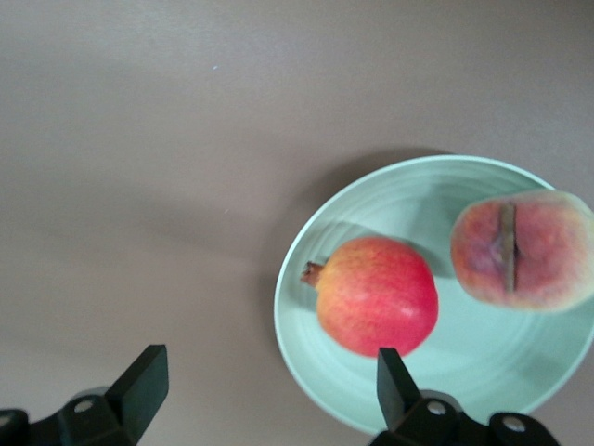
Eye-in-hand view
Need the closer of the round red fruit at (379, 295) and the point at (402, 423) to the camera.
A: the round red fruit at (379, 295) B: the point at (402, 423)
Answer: B: the point at (402, 423)
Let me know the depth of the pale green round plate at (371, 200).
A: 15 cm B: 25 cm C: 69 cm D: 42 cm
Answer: B: 25 cm
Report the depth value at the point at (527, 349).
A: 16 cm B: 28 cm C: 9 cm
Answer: B: 28 cm
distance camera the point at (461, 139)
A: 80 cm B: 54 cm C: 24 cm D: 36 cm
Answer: C: 24 cm
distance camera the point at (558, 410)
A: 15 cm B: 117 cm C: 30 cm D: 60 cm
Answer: C: 30 cm
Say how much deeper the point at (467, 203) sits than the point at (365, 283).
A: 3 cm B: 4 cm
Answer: B: 4 cm
